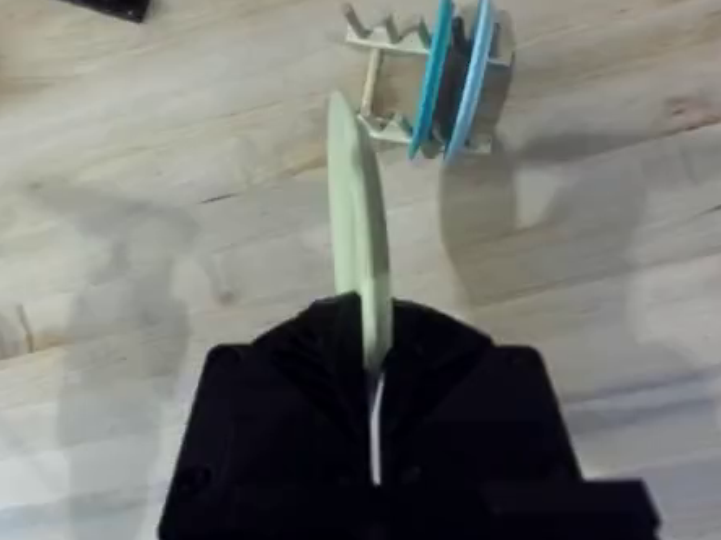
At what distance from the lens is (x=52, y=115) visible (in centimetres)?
53.3

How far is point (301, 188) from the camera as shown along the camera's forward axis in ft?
1.598

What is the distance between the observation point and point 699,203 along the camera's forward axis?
42.5 centimetres

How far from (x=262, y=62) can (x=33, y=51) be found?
21.8 cm

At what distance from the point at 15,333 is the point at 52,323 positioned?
1.62 inches

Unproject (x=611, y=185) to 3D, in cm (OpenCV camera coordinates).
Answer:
(18.5, -6.3, 43.7)

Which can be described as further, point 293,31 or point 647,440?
point 293,31

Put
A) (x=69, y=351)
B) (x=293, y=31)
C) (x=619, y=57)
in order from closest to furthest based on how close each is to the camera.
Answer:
(x=619, y=57) < (x=293, y=31) < (x=69, y=351)

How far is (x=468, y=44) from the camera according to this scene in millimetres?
424

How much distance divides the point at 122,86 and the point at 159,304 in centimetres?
19.2

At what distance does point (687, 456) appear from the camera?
1.428 feet

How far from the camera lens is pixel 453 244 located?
0.464 meters

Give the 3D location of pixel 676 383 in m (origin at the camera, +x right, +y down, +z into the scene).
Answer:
(0.232, 0.084, 0.434)

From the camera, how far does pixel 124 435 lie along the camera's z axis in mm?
533

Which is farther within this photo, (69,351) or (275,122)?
(69,351)

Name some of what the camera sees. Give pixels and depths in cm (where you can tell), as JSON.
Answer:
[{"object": "cream plate", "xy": [358, 227]}, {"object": "dish rack", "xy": [401, 72], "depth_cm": 46.5}, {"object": "blue plates", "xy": [470, 73], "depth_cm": 34.0}]

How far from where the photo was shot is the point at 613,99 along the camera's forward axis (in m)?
0.433

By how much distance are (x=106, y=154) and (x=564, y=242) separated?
15.46 inches
